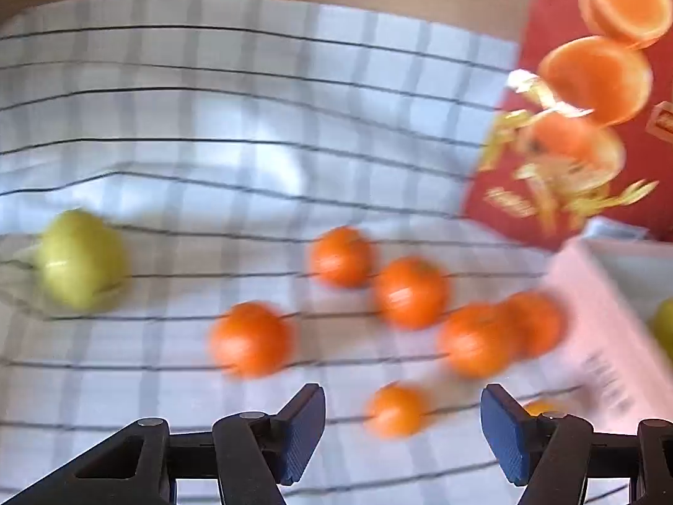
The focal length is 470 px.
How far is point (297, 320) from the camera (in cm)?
28.7
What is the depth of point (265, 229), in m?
0.328
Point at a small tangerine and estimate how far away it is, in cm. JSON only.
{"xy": [396, 409], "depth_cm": 23.1}
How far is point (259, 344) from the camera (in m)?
0.229
